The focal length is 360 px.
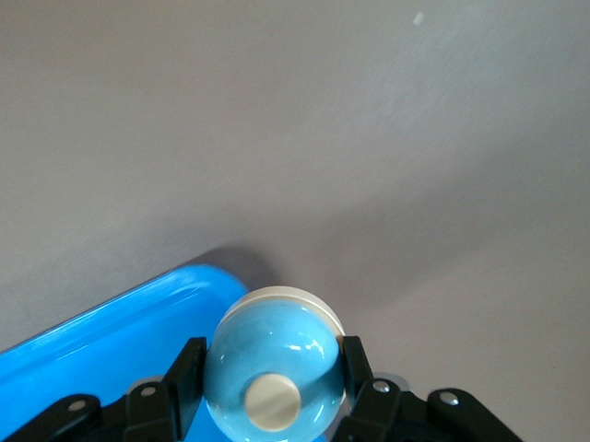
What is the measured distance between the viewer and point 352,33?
23.4cm

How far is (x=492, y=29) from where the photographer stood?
230 mm

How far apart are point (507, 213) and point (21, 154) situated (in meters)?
0.344

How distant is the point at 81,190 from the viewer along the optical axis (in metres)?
0.253

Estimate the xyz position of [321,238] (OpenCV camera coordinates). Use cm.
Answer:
(1.7, 1.1, 25.2)

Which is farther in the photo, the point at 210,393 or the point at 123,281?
the point at 123,281

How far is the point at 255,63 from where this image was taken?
0.782 feet

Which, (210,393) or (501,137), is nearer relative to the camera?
(210,393)

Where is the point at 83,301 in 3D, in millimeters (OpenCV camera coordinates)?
(-160, 59, 264)

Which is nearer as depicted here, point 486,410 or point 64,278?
point 486,410

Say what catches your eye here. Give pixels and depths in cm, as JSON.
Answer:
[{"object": "blue bell", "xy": [273, 373], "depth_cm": 12.5}]

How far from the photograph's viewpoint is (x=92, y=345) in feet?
0.859

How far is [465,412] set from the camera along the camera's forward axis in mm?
98

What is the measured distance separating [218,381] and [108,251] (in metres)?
0.171

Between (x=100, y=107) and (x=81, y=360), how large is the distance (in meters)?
0.186

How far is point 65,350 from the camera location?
0.256m

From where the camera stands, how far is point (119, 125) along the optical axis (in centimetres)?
24.7

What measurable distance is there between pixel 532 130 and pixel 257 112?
18.5 centimetres
